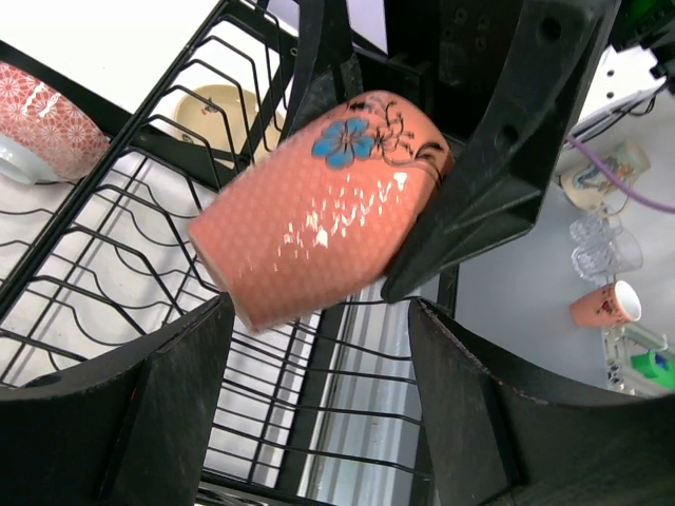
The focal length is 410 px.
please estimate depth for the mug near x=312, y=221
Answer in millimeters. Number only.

154

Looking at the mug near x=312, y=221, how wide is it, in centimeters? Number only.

7.0

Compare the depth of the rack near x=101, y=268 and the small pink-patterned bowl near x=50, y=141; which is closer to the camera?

small pink-patterned bowl

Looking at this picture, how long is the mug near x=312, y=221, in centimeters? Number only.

10.8

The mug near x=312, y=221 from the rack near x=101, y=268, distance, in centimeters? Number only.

31.0

